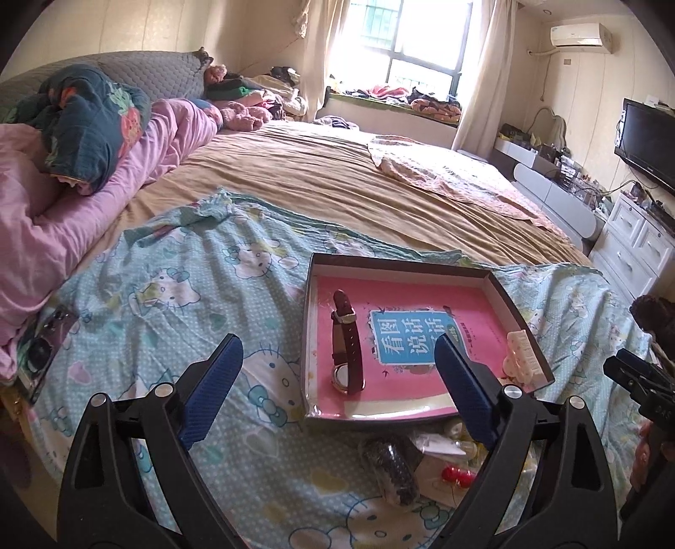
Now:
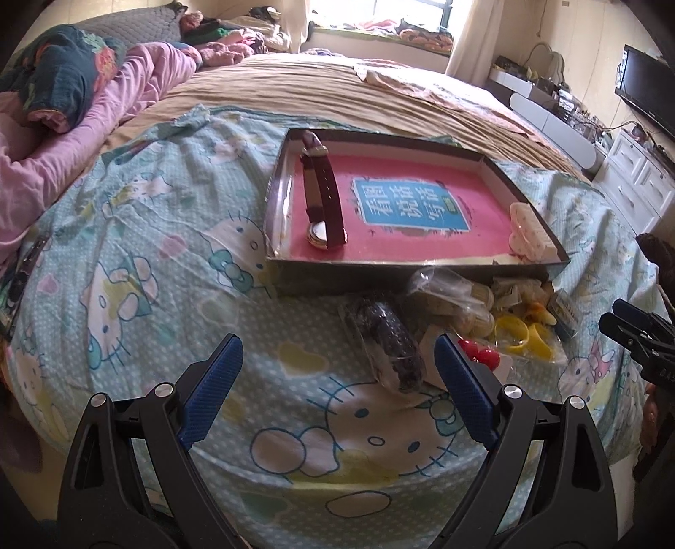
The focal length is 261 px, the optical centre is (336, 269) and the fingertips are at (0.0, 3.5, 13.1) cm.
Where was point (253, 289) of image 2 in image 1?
[287, 424]
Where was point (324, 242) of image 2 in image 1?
[345, 388]
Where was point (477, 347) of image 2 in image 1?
[459, 472]
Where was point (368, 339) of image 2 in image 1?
[378, 468]
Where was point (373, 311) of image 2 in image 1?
[384, 453]
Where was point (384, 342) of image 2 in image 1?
[391, 474]
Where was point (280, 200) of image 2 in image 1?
[308, 338]
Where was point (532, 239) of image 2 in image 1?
[522, 366]
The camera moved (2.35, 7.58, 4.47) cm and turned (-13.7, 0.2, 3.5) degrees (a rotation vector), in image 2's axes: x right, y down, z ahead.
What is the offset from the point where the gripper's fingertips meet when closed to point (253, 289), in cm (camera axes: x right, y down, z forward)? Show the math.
Match in image 1: (287, 424)
Lens distortion: too large to triangulate
Estimated depth ≈ 18.4 cm
Right of the camera ≈ -6.1 cm
Down from the camera ≈ 1.5 cm
Offset = (right, down, depth) - fingertips = (-6.1, 1.5, 18.4) - (0.0, 3.5, 13.1) = (-6.1, -2.0, 5.3) cm
Between the fingers? no
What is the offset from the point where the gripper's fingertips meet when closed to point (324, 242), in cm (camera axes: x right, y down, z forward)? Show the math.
Match in image 1: (345, 388)
Lens distortion: too large to triangulate
Estimated depth ≈ 20.7 cm
Right of the camera = (x - centre x) × depth / focal length = (324 - 336) × 20.7 / 261 = -1.0 cm
Down from the camera = (y - centre y) × depth / focal length = (242 - 269) × 20.7 / 261 = -2.1 cm
Offset = (right, down, depth) - fingertips = (-1.0, -2.1, 20.7) - (0.0, 3.5, 13.1) = (-1.0, -5.6, 7.6) cm
Between the fingers? no
